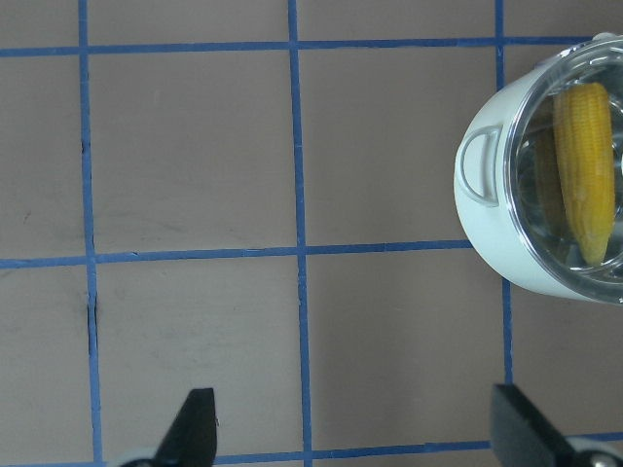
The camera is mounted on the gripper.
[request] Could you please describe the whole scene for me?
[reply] A flat greyish-brown surface is marked with a grid of blue lines. At the upper right there is a white pot with a shiny metallic interior and a yellow, corn-like object inside it. Dark gripper tips are visible along the bottom edge.
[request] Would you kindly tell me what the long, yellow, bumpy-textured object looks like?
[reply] A toy ear of corn
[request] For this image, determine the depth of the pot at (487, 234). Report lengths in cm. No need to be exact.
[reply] 44 cm
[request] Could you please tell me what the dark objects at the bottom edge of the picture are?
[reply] The gripper's fingertips
